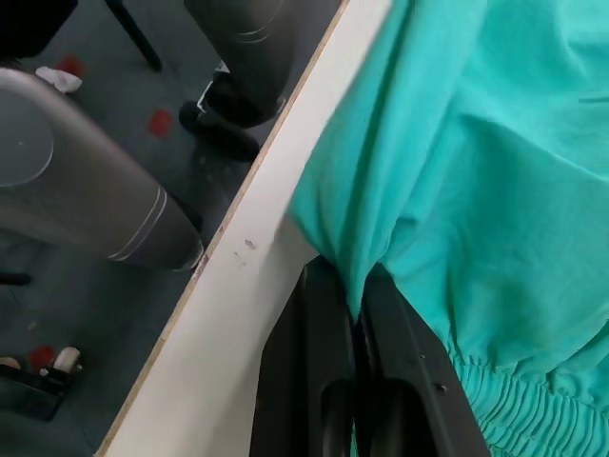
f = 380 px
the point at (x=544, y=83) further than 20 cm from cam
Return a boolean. false
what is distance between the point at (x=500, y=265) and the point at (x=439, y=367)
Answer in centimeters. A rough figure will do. 5
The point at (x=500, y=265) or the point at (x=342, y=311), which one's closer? point at (x=342, y=311)
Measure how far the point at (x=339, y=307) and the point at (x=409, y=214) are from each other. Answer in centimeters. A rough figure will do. 4
